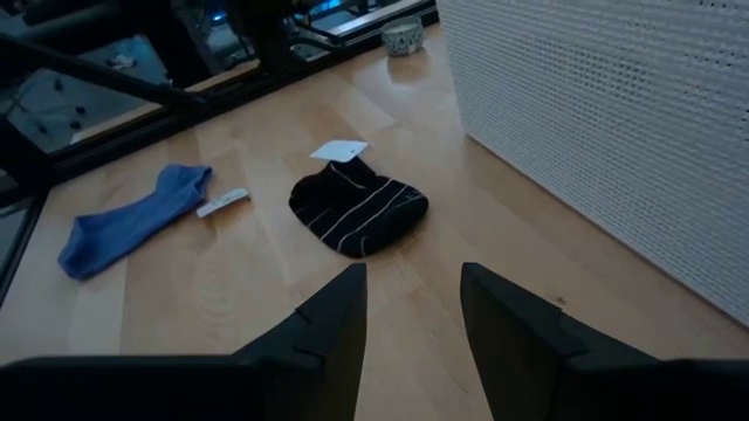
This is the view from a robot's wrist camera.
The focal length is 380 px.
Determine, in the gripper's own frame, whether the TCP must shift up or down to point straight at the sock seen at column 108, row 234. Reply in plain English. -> For pointing at the sock seen at column 108, row 234, the required vertical shift in the gripper frame is down.
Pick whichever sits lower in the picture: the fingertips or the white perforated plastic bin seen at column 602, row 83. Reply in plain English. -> In the picture, the fingertips appear lower than the white perforated plastic bin seen at column 602, row 83.
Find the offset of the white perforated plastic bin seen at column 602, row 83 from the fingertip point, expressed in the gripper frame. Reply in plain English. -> About 10.5 cm right, 5.0 cm up and 10.9 cm forward.
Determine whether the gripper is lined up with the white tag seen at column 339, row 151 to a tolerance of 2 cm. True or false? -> False
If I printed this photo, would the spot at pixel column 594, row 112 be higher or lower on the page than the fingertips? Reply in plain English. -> In the photo, the spot at pixel column 594, row 112 appears higher than the fingertips.
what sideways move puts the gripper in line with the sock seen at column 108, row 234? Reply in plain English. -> Probably 28.5 cm left.
